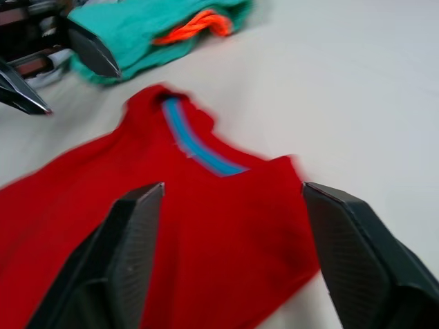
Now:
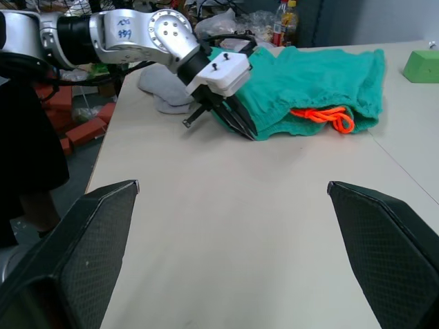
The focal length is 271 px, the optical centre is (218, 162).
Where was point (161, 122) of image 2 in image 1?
hidden
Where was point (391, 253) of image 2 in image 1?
on the gripper
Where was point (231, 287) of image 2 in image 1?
hidden
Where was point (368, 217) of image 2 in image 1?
on the gripper
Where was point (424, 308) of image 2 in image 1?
on the gripper
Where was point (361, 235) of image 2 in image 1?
on the gripper
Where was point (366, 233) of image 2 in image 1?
on the gripper
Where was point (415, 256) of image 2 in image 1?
on the gripper
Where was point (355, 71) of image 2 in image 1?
out of view
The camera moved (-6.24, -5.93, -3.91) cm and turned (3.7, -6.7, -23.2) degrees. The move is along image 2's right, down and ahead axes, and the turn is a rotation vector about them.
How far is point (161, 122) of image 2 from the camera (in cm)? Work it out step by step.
Match in image 1: hidden, so can't triangulate
Estimated depth ≈ 42.1 cm
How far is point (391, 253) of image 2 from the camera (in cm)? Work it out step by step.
Match in image 1: it moves with the camera, so can't triangulate
Estimated depth ≈ 6.7 cm
